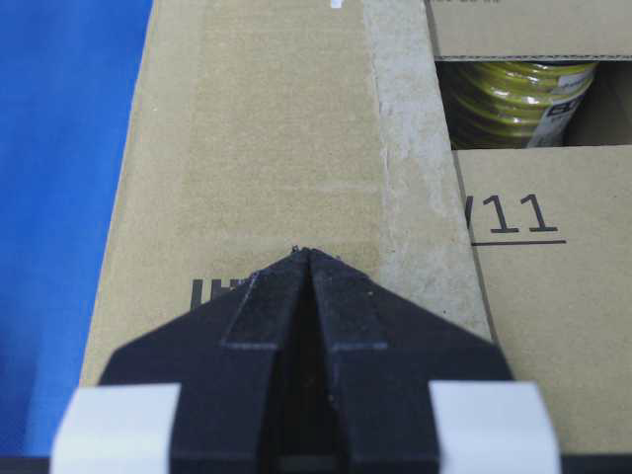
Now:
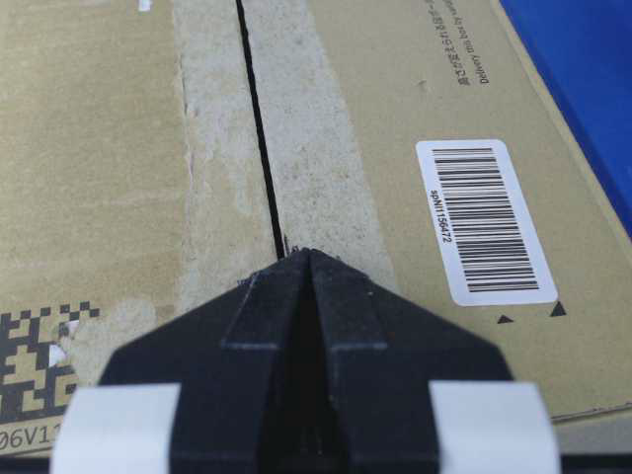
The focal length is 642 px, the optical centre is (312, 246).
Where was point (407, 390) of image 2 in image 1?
on the gripper
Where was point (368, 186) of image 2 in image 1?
[567, 200]
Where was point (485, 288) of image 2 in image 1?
out of view
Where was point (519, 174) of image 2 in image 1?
out of view
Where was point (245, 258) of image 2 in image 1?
[442, 257]
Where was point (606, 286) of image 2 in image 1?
out of view
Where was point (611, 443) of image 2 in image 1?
out of view
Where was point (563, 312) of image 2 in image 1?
out of view
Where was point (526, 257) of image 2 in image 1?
out of view
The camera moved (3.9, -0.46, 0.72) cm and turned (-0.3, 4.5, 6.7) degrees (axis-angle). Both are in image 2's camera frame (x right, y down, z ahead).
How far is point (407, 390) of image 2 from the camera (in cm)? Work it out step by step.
Match in image 1: it moves with the camera, so can't triangulate
Estimated depth ≈ 7.8 cm
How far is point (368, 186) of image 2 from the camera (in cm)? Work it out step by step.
Match in image 1: (567, 200)
Lens distortion: small
Corrected for the turn = (567, 200) rotated by (0.3, -4.5, -6.7) degrees = (503, 172)
Shift in x = 503 - 368 = 135 px
Pixels from centre = 503 - 312 = 191 px
Depth = (focal length · move right - pixels from centre · move ahead) / shift = (642 · 3.9 - 191 · 0.72) / 135 = (2503.8 - 137.52) / 135 = 2366.28 / 135 = 17.5 cm
